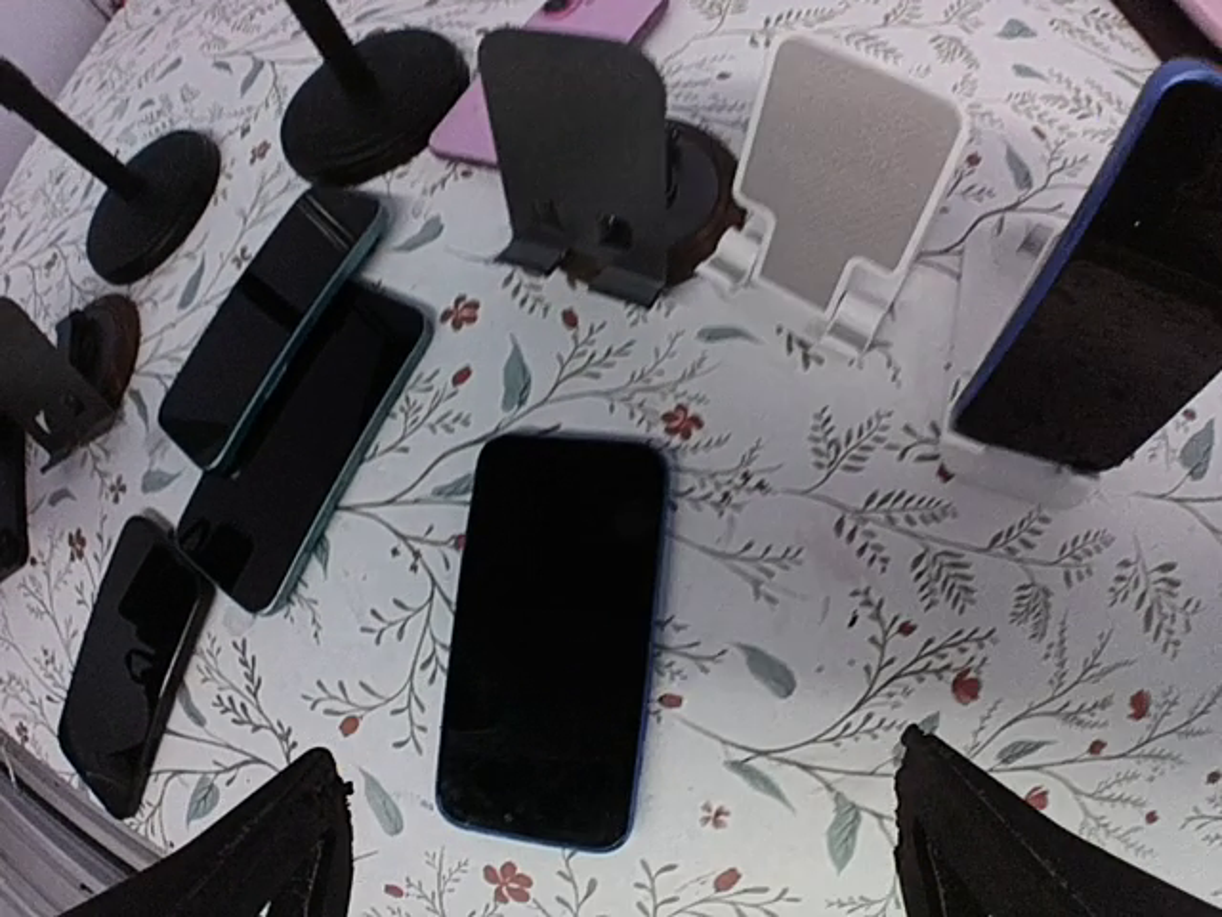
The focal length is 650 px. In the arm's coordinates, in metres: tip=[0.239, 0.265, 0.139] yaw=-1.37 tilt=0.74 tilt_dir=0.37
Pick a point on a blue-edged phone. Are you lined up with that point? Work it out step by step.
Blue-edged phone: pixel (566, 524)
Where the gripper would land if lowered vertically: (678, 709)
Gap right in the picture ≈ -0.037 m
Gap up in the picture ≈ 0.066 m
Picture right, in the arm's axes = (cos(yaw), sin(yaw)) = (cos(-1.37), sin(-1.37)) = (0.199, -0.980)
Picture up, in the arm's axes = (-sin(yaw), cos(yaw)) = (0.980, 0.199)
Move = gap right × picture right + gap up × picture up = -0.037 × (0.199, -0.980) + 0.066 × (0.980, 0.199) = (0.057, 0.049) m
Goal = tip + move = (0.239, 0.265) + (0.057, 0.049) = (0.296, 0.314) m
Length of the move = √(0.057² + 0.049²) = 0.075 m
Lined up (within 0.02 m)? 0.075 ≥ 0.02, so no
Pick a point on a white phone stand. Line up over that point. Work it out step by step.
White phone stand: pixel (854, 148)
Where the gripper would land if lowered vertically: (678, 709)
Gap right in the picture ≈ 0.068 m
Gap up in the picture ≈ 0.161 m
Picture right, in the arm's axes = (cos(yaw), sin(yaw)) = (cos(-1.37), sin(-1.37)) = (0.199, -0.980)
Picture up, in the arm's axes = (-sin(yaw), cos(yaw)) = (0.980, 0.199)
Move = gap right × picture right + gap up × picture up = 0.068 × (0.199, -0.980) + 0.161 × (0.980, 0.199) = (0.171, -0.035) m
Goal = tip + move = (0.239, 0.265) + (0.171, -0.035) = (0.410, 0.230) m
Length of the move = √(0.171² + (-0.035)²) = 0.175 m
Lined up before moving (within 0.02 m)? 0.175 ≥ 0.02, so no
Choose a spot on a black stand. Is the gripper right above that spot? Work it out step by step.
Black stand: pixel (367, 109)
Where the gripper would land if lowered vertically: (678, 709)
Gap right in the picture ≈ -0.142 m
Gap up in the picture ≈ 0.282 m
Picture right, in the arm's axes = (cos(yaw), sin(yaw)) = (cos(-1.37), sin(-1.37)) = (0.199, -0.980)
Picture up, in the arm's axes = (-sin(yaw), cos(yaw)) = (0.980, 0.199)
Move = gap right × picture right + gap up × picture up = -0.142 × (0.199, -0.980) + 0.282 × (0.980, 0.199) = (0.248, 0.195) m
Goal = tip + move = (0.239, 0.265) + (0.248, 0.195) = (0.487, 0.460) m
Length of the move = √(0.248² + 0.195²) = 0.315 m
Lined up (within 0.02 m)? 0.315 ≥ 0.02, so no
